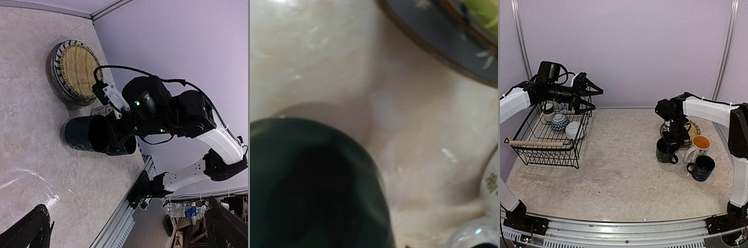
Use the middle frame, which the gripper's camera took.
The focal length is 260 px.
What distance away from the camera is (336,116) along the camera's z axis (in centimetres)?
14.2

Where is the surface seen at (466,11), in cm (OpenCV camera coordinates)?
(3.6, -4.4, 9.5)

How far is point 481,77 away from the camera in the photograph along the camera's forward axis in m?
0.121

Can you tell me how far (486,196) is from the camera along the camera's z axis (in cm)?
15.4

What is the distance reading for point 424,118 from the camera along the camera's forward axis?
14.8 cm

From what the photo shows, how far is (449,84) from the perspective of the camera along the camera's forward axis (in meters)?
0.142

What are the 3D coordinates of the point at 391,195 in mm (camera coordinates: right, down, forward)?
(11, 46, 165)

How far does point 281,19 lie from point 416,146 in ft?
0.332

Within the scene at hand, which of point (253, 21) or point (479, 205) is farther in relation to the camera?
point (479, 205)

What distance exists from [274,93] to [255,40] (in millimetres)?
29

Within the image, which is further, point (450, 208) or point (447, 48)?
point (450, 208)

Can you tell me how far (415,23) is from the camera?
0.110 metres

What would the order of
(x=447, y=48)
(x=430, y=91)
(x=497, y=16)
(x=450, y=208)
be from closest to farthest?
1. (x=497, y=16)
2. (x=447, y=48)
3. (x=430, y=91)
4. (x=450, y=208)

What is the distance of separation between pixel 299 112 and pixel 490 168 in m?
0.119

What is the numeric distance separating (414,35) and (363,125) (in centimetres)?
5.7

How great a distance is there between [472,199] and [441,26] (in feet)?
0.403

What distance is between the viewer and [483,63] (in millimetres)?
119

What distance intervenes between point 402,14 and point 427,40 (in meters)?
0.017

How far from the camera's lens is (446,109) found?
0.148 metres

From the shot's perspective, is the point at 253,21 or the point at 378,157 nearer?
the point at 253,21

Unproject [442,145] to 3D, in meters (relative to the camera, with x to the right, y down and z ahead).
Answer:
(0.041, 0.013, 0.156)

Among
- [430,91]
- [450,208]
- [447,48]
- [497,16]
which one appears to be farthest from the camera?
[450,208]

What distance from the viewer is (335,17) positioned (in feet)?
0.405
